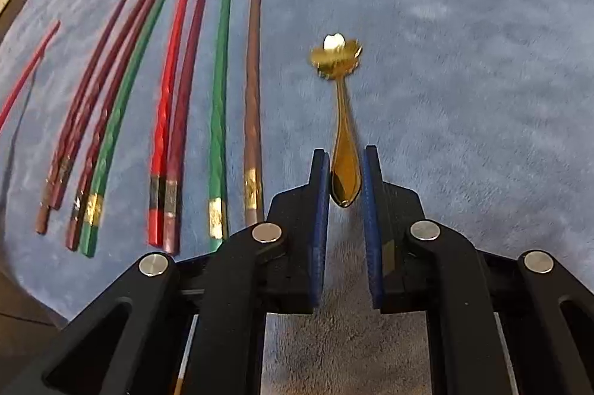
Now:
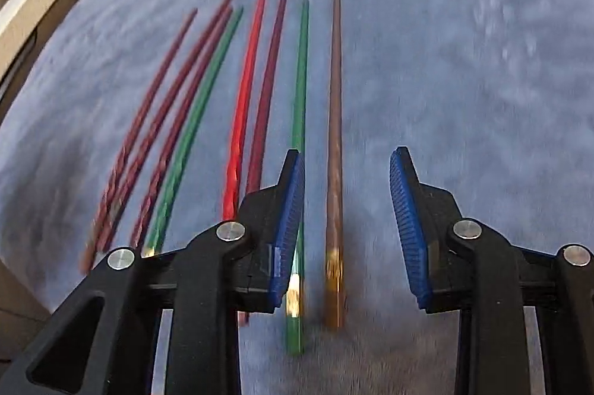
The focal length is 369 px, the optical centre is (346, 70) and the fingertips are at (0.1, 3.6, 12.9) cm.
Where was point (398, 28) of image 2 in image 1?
out of view
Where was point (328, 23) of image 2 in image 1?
out of view
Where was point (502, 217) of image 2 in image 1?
[416, 125]
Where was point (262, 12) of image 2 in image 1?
out of view
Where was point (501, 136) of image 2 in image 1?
[413, 50]
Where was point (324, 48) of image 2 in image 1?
out of view
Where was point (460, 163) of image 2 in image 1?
[372, 76]
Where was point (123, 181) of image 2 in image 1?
[72, 138]
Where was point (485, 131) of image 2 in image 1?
[397, 46]
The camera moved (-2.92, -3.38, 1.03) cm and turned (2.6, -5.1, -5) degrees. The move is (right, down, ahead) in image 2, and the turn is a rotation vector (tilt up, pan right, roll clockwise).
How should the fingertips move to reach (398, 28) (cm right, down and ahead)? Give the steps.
In image 1: out of view, so can't triangulate
Depth: about 24.6 cm
Right of the camera = (x - centre x) * depth / focal length = (398 - 346) * 24.6 / 369 = 3.5 cm
Down from the camera = (y - centre y) * depth / focal length = (28 - 70) * 24.6 / 369 = -2.8 cm
Offset = (right, down, depth) - fingertips = (3.5, -2.8, 24.6) - (0.1, 3.6, 12.9) = (3.4, -6.4, 11.7) cm
Between the fingers? no
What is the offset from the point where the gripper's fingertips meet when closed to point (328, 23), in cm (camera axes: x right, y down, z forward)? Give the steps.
In image 1: out of view, so can't triangulate
Depth: about 26.4 cm
Right of the camera = (x - centre x) * depth / focal length = (328 - 346) * 26.4 / 369 = -1.3 cm
Down from the camera = (y - centre y) * depth / focal length = (23 - 70) * 26.4 / 369 = -3.4 cm
Offset = (right, down, depth) - fingertips = (-1.3, -3.4, 26.4) - (0.1, 3.6, 12.9) = (-1.4, -7.0, 13.5) cm
Between the fingers? no
